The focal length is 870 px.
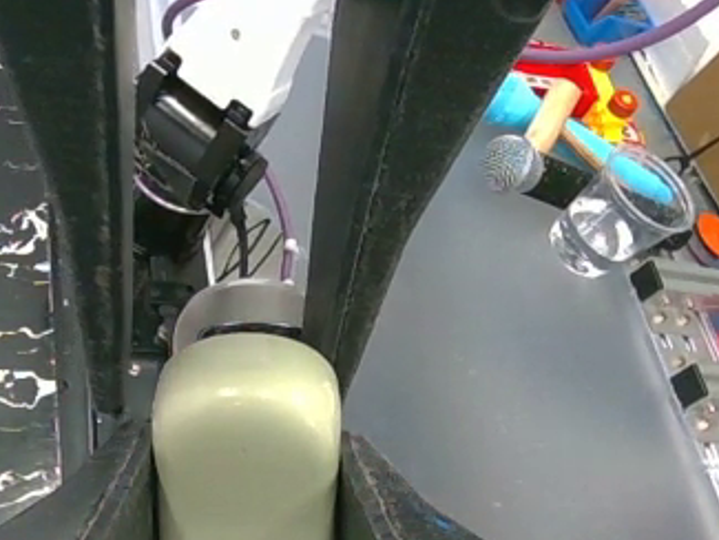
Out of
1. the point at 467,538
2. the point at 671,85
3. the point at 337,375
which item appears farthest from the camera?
the point at 671,85

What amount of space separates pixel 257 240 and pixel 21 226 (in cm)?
16.5

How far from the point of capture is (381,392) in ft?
2.002

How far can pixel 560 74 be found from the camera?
3.028ft

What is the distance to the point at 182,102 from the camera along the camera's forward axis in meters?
0.469

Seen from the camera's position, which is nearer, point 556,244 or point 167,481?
point 167,481

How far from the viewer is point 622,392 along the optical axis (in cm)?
73.5

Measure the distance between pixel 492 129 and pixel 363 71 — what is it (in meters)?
0.741

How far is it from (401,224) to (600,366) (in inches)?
25.62

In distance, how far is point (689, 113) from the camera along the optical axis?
104.85 inches

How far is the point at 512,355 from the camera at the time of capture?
0.696 meters

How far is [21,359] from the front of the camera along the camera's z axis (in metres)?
0.488

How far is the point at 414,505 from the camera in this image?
10.4 centimetres

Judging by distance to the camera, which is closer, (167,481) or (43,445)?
(167,481)

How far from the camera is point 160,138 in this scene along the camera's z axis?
47.5cm

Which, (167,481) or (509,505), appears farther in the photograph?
(509,505)

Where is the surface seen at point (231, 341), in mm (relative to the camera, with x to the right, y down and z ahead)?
(-19, 11, 129)

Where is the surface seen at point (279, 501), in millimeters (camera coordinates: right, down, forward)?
(-12, 34, 125)

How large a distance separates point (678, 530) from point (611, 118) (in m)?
0.400

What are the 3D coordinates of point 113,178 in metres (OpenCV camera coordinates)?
(-0.033, -0.012, 0.113)

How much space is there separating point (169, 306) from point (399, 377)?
175 mm

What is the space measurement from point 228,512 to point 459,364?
1.791 feet

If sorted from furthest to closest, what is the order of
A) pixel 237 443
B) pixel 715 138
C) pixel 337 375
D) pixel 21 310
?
1. pixel 715 138
2. pixel 21 310
3. pixel 337 375
4. pixel 237 443
